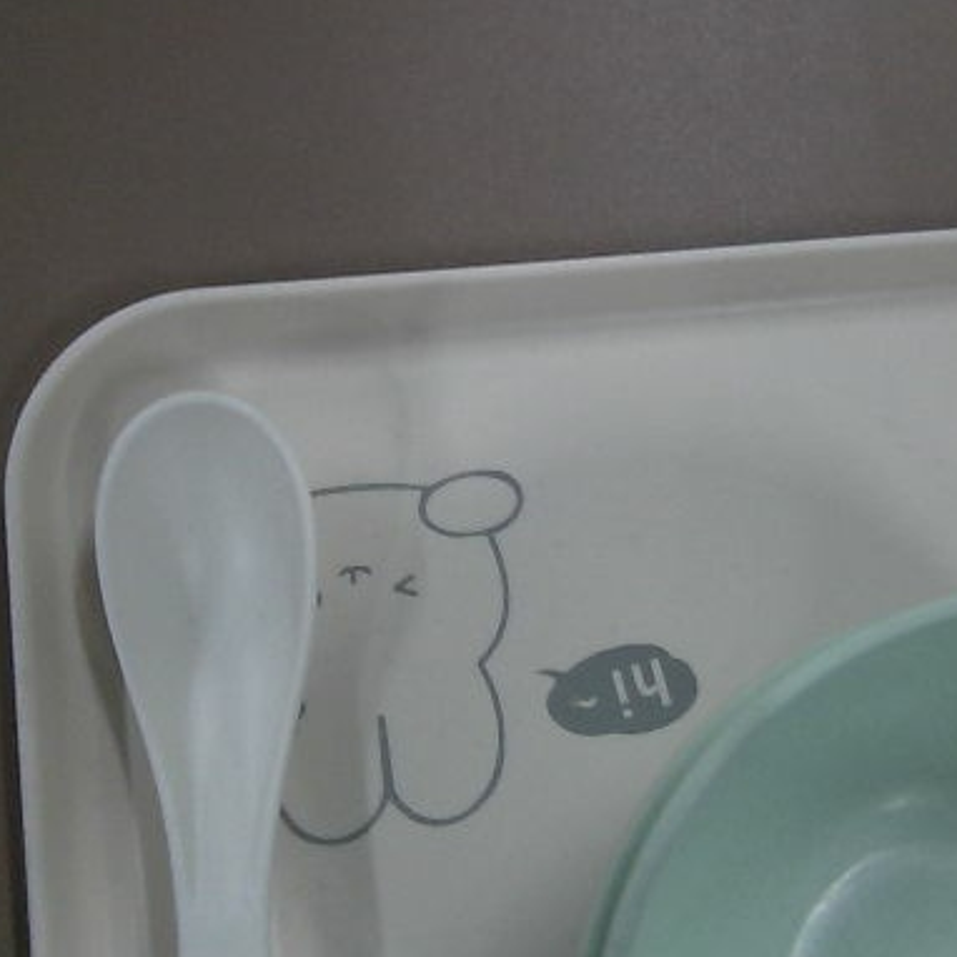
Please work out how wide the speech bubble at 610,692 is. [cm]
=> 1.6 centimetres
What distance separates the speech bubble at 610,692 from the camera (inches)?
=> 8.5 inches
